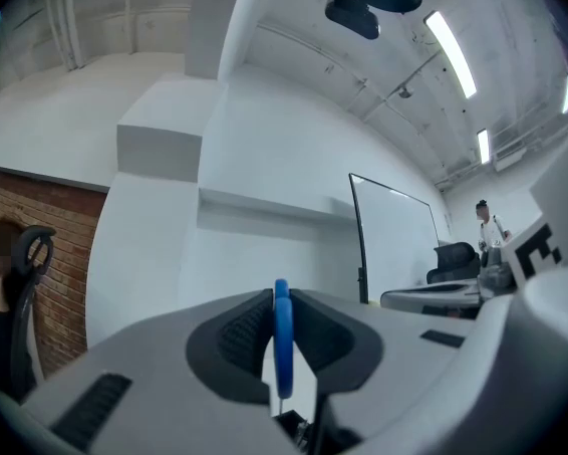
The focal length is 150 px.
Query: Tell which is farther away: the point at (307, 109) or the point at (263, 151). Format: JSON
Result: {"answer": "point at (307, 109)"}
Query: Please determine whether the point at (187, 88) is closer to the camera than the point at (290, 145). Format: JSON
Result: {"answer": true}
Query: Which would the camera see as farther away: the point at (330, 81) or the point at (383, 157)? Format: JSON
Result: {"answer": "point at (383, 157)"}
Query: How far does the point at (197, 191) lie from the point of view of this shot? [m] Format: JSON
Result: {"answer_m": 0.612}
